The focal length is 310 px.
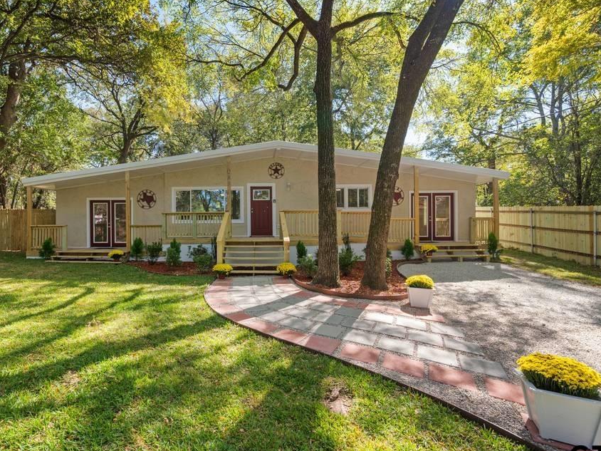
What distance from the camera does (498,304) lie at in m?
6.05

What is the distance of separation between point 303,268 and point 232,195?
4.63m

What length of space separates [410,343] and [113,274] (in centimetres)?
714

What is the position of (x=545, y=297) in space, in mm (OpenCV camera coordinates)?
(4538, 1370, 6627)

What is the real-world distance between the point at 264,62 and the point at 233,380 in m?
9.11

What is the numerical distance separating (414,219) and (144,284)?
848 centimetres

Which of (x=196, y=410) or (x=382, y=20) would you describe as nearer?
(x=196, y=410)

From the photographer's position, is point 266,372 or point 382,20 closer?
point 266,372

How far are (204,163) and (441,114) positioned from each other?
8230 mm

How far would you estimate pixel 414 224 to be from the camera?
10918 mm

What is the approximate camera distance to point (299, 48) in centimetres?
873

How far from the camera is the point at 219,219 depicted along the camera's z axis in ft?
32.6

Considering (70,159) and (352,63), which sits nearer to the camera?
(352,63)

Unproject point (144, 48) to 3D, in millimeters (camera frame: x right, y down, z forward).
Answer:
(-4982, -5569, 9072)

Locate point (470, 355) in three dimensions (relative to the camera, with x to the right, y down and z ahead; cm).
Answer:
(182, 144, 372)

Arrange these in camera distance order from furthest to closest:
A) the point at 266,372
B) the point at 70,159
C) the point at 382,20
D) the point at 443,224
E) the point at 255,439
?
1. the point at 70,159
2. the point at 443,224
3. the point at 382,20
4. the point at 266,372
5. the point at 255,439

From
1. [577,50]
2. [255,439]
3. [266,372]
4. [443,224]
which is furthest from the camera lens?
[443,224]

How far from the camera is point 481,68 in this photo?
29.1 feet

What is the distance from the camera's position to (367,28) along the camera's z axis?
33.7 feet

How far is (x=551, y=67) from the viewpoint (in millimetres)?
9595

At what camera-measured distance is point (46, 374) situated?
2.55 metres

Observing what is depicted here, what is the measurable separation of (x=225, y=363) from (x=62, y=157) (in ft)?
56.7

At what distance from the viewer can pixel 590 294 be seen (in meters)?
6.91
